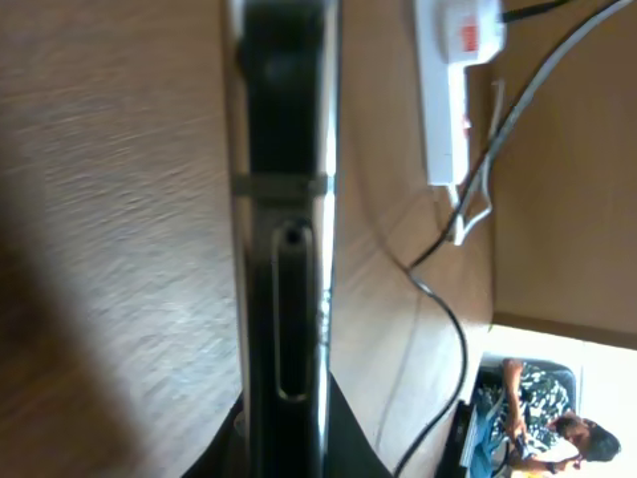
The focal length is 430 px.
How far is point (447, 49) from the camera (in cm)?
33.3
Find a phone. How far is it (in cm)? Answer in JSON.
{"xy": [280, 32], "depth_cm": 5.0}
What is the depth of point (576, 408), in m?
2.315
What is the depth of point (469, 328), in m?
0.586
